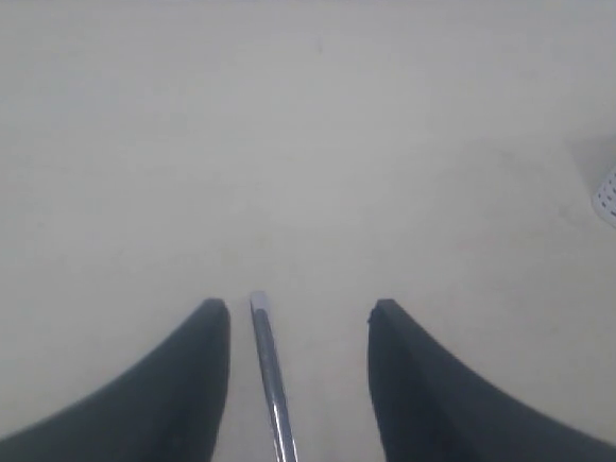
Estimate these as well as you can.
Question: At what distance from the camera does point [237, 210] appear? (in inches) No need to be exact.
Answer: 14

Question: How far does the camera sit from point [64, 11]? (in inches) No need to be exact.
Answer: 19

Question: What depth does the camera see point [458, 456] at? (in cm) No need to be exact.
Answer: 7

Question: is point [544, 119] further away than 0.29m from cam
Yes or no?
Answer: yes

